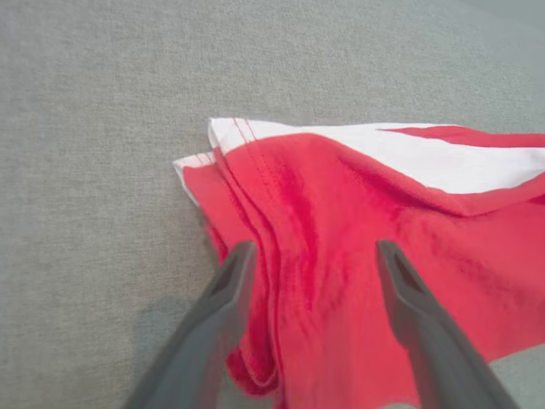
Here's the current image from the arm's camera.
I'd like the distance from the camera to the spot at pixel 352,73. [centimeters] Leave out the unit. 23.0
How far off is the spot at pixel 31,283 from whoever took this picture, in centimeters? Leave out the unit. 14.1
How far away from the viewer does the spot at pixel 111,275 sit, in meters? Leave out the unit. 0.149
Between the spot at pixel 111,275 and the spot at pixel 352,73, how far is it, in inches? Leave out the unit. 7.7
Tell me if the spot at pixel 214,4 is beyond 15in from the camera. no
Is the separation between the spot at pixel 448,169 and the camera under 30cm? yes
